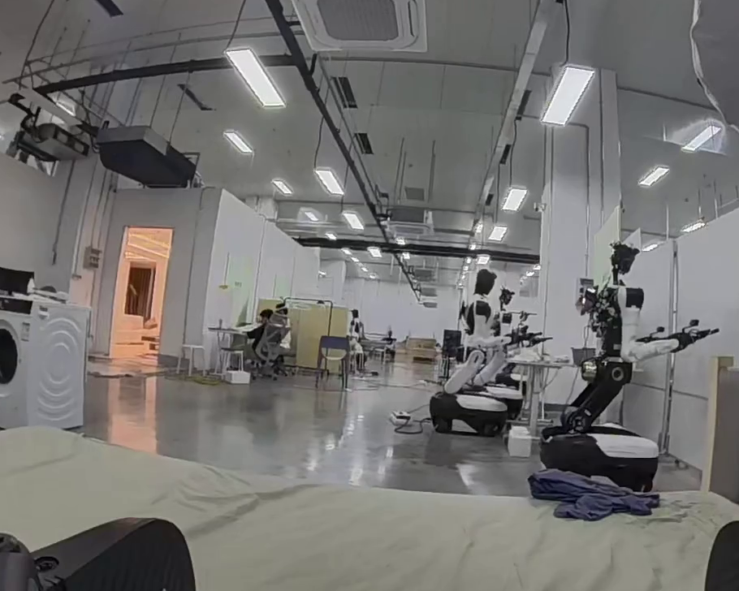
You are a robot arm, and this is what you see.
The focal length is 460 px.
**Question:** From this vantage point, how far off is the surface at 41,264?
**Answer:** The depth is 6.93 m.

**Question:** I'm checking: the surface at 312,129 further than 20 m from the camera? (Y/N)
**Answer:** N

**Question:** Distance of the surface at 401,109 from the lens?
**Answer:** The camera is 7.99 m from the surface at 401,109.

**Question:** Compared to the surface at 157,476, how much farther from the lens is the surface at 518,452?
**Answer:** Looks like 2.43 m.

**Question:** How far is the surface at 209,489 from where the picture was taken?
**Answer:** Roughly 0.94 m from the viewpoint.

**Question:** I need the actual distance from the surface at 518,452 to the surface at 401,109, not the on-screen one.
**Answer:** Best guess: 6.57 m.

